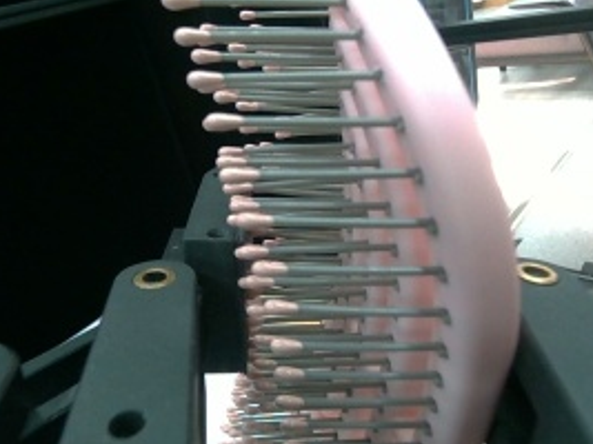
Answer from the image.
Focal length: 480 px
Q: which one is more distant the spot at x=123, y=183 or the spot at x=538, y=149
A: the spot at x=538, y=149
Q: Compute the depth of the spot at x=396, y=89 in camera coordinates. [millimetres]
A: approx. 62 millimetres
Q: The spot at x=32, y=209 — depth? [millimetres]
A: approx. 1073 millimetres
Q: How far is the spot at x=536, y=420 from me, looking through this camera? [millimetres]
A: approx. 63 millimetres
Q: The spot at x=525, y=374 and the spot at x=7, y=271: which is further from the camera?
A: the spot at x=7, y=271
